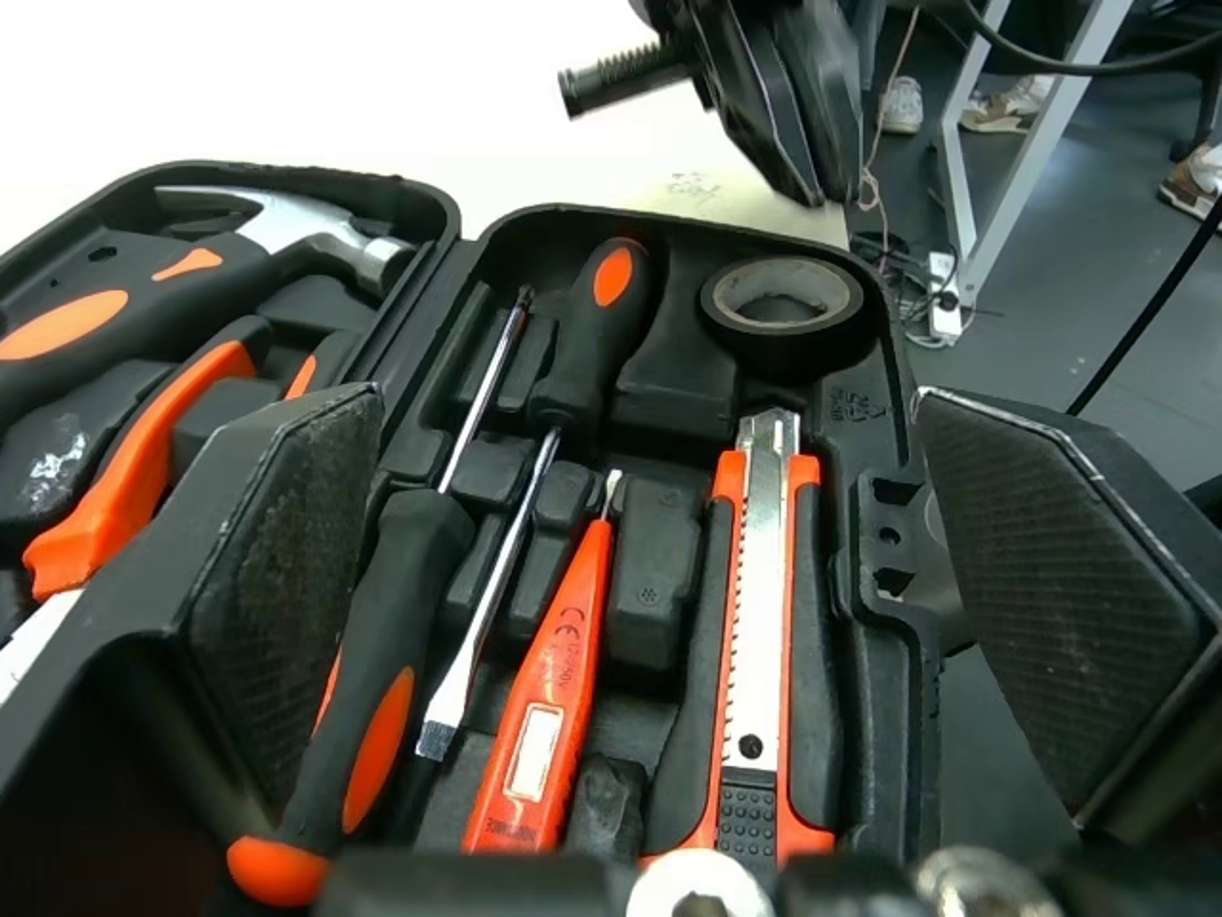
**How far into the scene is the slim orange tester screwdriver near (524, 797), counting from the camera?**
Roughly 14.6 centimeters.

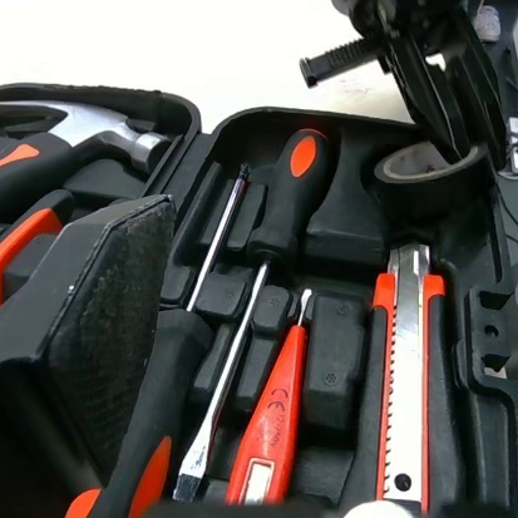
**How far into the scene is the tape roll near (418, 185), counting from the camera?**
Roughly 20.9 centimeters.

